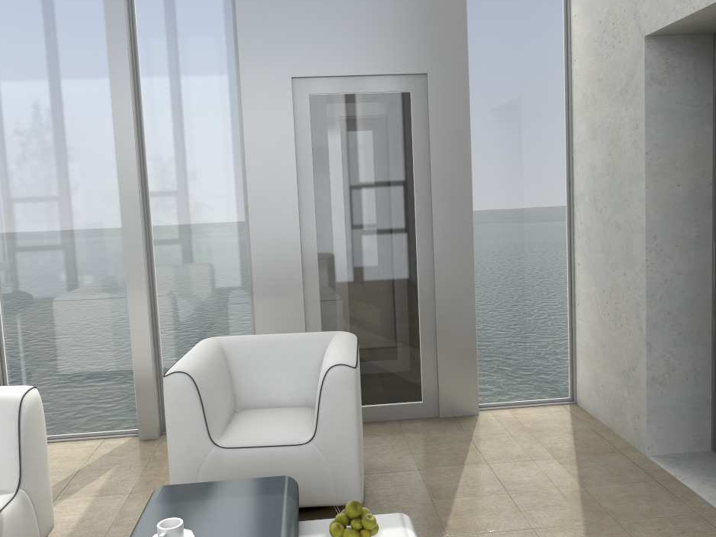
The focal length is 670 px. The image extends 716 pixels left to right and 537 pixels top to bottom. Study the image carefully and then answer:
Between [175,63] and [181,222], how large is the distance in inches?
36.7

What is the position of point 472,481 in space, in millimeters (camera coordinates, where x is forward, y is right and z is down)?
(3248, 553, 1028)

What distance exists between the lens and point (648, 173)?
3.30m

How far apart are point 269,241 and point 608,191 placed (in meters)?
1.95

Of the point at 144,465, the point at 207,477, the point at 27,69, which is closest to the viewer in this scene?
the point at 207,477

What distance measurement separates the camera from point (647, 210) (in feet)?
10.9

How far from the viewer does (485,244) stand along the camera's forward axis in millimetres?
4223

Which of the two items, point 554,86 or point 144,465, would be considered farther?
point 554,86

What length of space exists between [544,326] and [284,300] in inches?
65.7

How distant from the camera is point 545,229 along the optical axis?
4.24m

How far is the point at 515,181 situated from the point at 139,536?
3.02 meters

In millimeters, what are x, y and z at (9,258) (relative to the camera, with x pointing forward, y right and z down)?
(4001, -2058, -59)

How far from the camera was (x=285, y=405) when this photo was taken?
3347 mm

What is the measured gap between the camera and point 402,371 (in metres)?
4.18

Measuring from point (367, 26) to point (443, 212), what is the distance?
1.17m

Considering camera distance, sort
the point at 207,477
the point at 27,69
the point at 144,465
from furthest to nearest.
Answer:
the point at 27,69 → the point at 144,465 → the point at 207,477

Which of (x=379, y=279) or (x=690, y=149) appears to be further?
(x=379, y=279)

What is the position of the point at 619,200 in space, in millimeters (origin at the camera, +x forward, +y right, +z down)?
(3584, 1402, -362)

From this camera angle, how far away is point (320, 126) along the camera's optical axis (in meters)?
3.99

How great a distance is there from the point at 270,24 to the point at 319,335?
6.00ft

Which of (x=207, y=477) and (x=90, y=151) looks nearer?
(x=207, y=477)

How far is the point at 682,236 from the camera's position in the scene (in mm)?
3350

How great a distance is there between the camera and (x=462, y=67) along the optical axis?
399 cm
